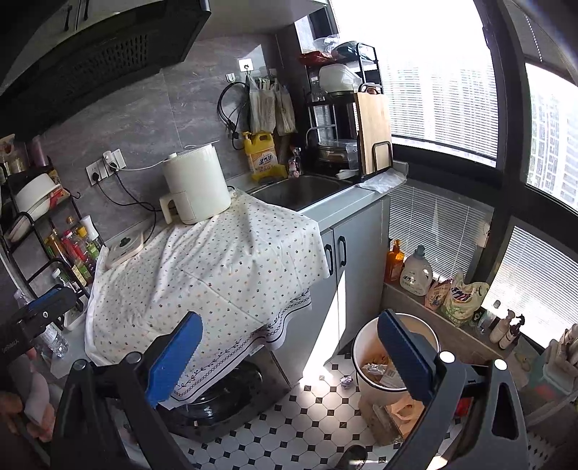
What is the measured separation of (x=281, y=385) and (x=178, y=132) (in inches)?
49.02

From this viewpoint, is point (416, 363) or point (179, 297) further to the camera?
point (179, 297)

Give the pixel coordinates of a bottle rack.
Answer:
[69,253]

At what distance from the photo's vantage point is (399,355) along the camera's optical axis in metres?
0.08

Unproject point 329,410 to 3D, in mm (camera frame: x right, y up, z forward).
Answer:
(208, -837, 905)

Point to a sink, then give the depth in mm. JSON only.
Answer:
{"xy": [300, 188], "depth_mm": 981}

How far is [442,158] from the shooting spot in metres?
0.65

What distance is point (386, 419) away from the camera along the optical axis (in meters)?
0.55

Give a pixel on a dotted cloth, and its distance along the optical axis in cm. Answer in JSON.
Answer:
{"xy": [217, 260], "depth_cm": 53.4}

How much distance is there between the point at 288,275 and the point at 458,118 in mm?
827

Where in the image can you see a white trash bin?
(361,356)

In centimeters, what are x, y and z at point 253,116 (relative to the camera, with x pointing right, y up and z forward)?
(-15.8, 58.8, 86.4)

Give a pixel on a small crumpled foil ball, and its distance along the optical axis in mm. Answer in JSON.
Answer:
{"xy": [347, 381], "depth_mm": 988}

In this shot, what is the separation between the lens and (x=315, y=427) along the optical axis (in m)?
0.84

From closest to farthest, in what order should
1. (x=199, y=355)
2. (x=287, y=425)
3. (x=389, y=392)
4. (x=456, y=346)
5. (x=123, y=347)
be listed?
1. (x=123, y=347)
2. (x=389, y=392)
3. (x=199, y=355)
4. (x=456, y=346)
5. (x=287, y=425)

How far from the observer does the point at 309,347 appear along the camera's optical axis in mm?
900

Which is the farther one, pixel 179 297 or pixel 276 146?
pixel 276 146

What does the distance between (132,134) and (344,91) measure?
0.86m

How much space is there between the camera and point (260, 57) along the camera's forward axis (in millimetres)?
787

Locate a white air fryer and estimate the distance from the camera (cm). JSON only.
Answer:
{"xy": [195, 184], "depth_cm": 67.8}

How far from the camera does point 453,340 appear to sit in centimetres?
78.2

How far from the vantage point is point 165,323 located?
43.4 centimetres

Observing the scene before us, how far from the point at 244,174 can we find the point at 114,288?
0.76 m
